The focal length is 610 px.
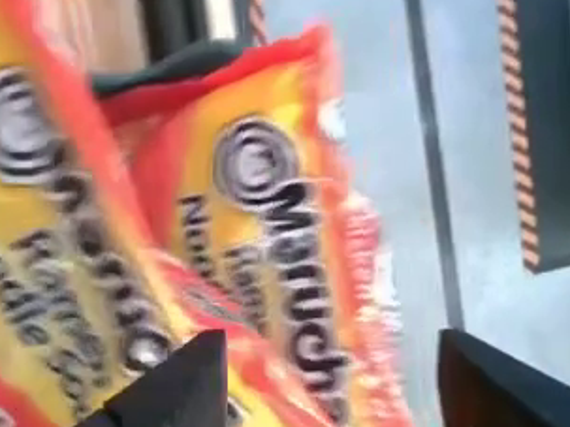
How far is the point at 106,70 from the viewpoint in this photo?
0.232 m

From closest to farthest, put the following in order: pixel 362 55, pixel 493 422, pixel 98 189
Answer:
pixel 493 422, pixel 98 189, pixel 362 55

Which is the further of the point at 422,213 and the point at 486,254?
the point at 486,254

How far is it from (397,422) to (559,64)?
2391 mm

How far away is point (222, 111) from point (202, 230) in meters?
0.031

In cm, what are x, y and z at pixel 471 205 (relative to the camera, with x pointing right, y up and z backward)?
(56.5, 2.1, -185.0)

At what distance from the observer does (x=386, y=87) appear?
1.639 meters

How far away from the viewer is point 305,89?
0.154 meters

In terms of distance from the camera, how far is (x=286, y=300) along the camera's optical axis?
0.157 metres

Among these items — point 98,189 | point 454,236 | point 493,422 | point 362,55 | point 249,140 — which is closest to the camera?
point 493,422

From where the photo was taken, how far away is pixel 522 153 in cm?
205.9

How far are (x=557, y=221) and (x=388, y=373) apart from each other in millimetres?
2234

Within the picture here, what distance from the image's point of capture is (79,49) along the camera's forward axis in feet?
0.744

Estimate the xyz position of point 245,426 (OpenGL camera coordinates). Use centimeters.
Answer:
(-0.9, -5.1, -14.3)

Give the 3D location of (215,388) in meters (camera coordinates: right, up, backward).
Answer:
(-0.010, -0.025, -0.085)

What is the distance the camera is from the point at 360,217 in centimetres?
16.1

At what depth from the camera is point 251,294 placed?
15.8 cm

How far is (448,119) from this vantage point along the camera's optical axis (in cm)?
180.8

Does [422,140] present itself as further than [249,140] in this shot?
Yes

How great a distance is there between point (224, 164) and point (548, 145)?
2240 millimetres

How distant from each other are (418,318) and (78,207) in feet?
5.293

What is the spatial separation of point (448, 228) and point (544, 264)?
0.563 m

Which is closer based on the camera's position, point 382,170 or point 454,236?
point 382,170
